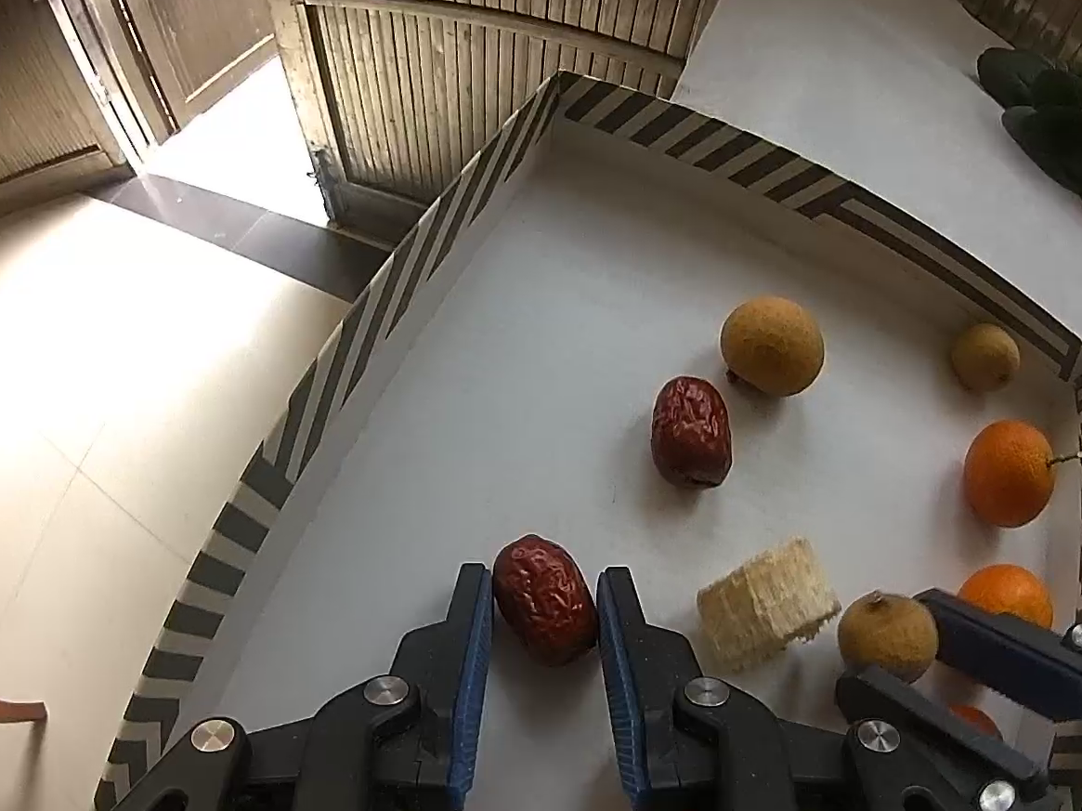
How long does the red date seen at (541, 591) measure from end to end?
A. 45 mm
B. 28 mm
B

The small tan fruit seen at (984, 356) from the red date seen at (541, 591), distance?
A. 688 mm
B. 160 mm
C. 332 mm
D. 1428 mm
B

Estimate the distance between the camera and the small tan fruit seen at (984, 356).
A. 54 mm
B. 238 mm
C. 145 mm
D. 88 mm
C

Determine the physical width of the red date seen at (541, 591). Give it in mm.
19 mm

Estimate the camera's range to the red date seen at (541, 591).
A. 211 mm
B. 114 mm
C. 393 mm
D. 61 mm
B

